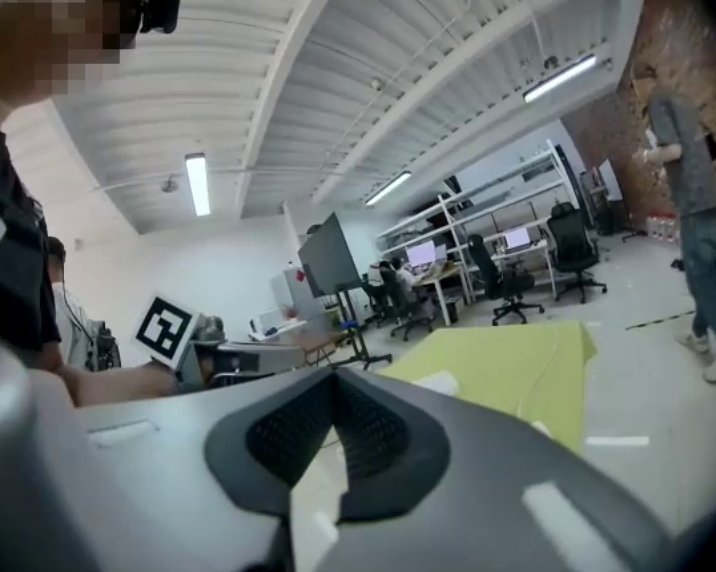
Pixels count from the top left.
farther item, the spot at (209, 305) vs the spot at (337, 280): spot at (209, 305)
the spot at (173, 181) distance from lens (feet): 4.5
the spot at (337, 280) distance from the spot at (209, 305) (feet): 7.0
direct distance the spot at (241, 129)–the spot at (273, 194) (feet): 5.0
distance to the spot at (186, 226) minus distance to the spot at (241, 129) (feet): 3.2
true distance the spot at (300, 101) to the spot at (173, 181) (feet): 4.9
